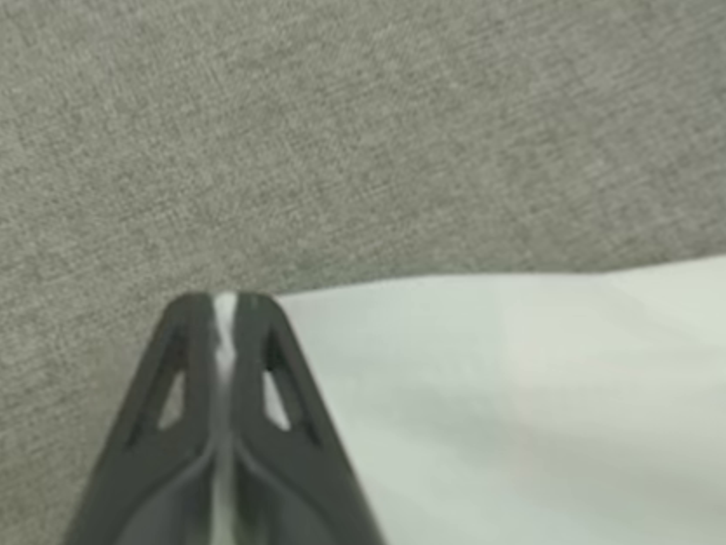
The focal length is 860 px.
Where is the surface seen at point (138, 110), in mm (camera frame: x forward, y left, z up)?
(144, 39, 28)

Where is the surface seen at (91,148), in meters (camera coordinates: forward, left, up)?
(0.141, 0.046, 0.022)

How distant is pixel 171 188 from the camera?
141mm

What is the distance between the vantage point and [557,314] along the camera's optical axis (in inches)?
5.53

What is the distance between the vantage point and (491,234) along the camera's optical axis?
0.15 metres

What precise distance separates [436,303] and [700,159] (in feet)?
0.17

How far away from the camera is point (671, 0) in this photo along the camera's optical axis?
0.16 meters

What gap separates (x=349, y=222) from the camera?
14.4 cm

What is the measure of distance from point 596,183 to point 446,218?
2.6 cm

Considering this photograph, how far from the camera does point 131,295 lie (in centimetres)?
13.5

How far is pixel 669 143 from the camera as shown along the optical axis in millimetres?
156

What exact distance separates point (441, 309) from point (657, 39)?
0.212 ft

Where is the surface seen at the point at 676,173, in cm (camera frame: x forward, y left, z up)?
(15.5, -5.1, 1.7)

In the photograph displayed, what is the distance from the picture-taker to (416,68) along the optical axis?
153 millimetres

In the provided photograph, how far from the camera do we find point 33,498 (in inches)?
4.93
